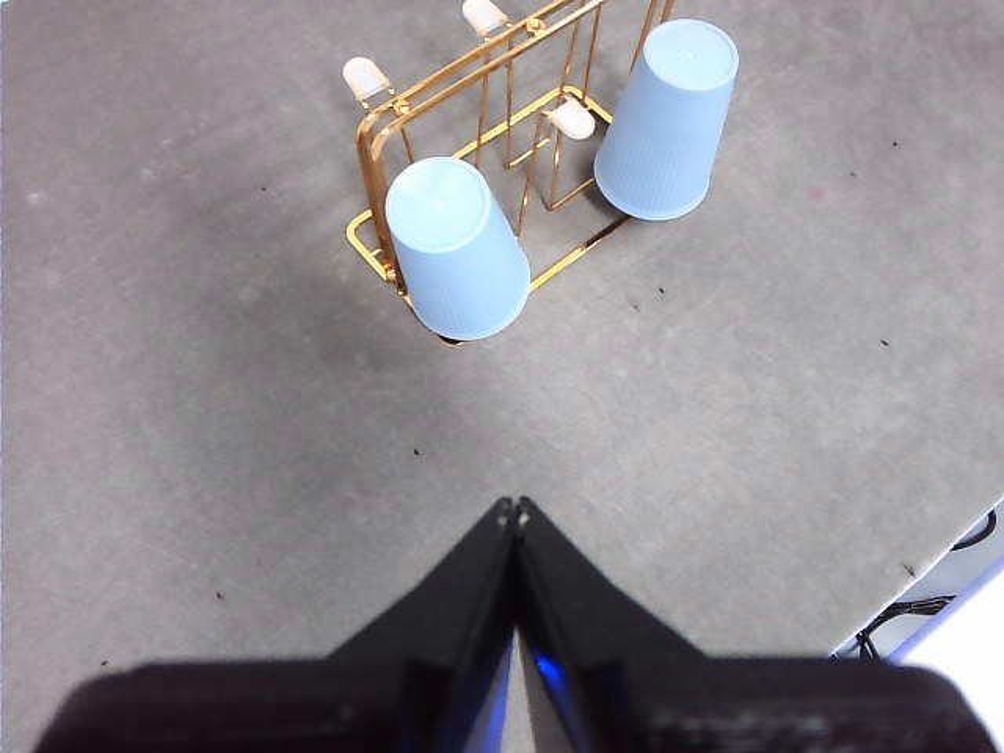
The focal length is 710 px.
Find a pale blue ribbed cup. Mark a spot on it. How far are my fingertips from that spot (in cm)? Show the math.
Where the fingertips would meet: pixel (513, 521), depth ≈ 13.3 cm
Pale blue ribbed cup: pixel (653, 163), depth ≈ 46.4 cm
Ahead = object depth - fingertip depth = 46.4 - 13.3 = 33.1 cm
Right of the fingertips ≈ 9.1 cm
Down from the fingertips ≈ -16.6 cm
Straight-line distance = √(ahead² + right² + down²) = √(33.1² + 9.1² + (-16.6)²) = 38.1 cm
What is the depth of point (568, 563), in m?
0.10
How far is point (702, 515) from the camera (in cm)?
47.1
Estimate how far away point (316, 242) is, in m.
0.53
